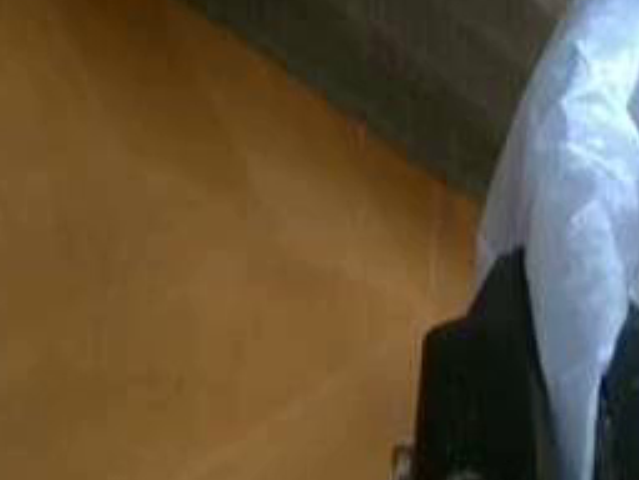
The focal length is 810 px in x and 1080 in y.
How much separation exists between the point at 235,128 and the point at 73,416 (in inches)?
13.06

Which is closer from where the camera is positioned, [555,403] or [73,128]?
[555,403]

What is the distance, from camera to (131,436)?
794mm

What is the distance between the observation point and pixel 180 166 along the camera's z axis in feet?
3.099

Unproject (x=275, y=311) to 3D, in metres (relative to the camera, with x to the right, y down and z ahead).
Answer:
(-0.045, 0.060, 0.918)

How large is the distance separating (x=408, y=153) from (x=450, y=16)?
152mm

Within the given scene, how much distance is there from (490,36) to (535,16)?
0.124 meters

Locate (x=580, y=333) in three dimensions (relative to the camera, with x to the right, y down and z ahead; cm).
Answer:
(3.0, 0.8, 8.9)

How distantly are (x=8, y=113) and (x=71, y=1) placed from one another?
142mm

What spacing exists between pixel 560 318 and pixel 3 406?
2.434ft

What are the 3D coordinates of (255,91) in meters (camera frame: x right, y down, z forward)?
(-0.073, -0.136, 1.038)

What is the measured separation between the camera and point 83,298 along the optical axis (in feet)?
2.731

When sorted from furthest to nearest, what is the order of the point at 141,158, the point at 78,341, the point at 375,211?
the point at 375,211
the point at 141,158
the point at 78,341

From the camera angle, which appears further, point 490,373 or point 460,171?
point 460,171

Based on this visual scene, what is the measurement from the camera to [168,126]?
957mm

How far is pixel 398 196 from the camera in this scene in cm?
107.4

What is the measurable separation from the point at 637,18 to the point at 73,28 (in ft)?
2.992

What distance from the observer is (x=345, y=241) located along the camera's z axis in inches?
39.43

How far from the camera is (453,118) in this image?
3.510 feet

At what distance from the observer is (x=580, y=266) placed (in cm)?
9.0

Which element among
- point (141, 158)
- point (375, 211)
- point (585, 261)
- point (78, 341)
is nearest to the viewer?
point (585, 261)

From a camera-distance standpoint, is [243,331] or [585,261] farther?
[243,331]

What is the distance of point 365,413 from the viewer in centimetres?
91.0
